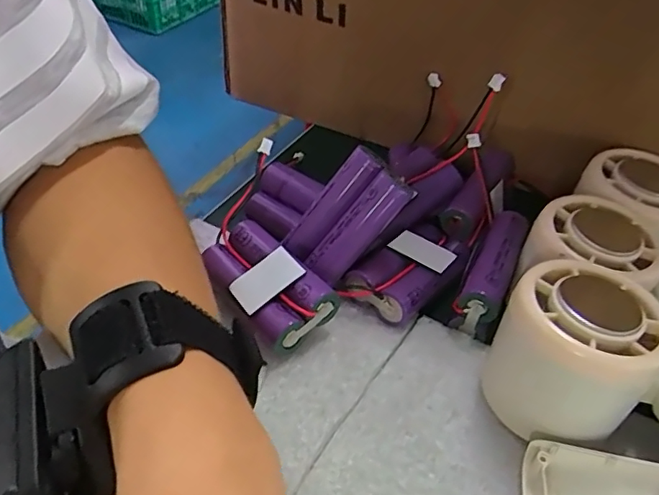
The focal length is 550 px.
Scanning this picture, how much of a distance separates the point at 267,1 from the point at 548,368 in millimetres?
275

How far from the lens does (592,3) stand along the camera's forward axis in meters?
0.237

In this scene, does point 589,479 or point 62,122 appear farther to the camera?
point 62,122

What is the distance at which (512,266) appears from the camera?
0.832ft

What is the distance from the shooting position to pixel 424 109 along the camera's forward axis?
34.1 centimetres

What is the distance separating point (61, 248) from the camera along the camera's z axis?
0.690ft

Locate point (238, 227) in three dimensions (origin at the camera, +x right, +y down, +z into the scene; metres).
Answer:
(-0.045, -0.010, 0.271)

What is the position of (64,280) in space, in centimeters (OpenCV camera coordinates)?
(-9.8, 1.2, 20.6)

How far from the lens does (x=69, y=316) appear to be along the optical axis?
207 mm

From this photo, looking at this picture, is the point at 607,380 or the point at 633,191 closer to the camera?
the point at 607,380

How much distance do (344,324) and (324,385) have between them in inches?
1.34

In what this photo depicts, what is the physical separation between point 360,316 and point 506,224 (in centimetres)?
8.8

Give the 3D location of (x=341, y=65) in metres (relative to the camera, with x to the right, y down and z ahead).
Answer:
(0.007, -0.115, 0.348)

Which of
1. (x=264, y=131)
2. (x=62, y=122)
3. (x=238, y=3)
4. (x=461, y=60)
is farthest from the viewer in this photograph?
(x=264, y=131)

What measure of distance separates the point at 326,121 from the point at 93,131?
0.607 feet

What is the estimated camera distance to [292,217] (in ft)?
0.981

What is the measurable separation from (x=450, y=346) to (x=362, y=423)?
5.8cm

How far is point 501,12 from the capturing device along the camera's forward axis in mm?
304

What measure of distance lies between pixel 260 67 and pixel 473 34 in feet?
0.474

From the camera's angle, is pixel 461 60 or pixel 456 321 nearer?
pixel 456 321

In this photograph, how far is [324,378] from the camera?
0.233 meters

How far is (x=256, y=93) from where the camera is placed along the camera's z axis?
15.81 inches

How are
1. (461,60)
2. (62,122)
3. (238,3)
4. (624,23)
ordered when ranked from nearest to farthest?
(62,122) < (624,23) < (238,3) < (461,60)
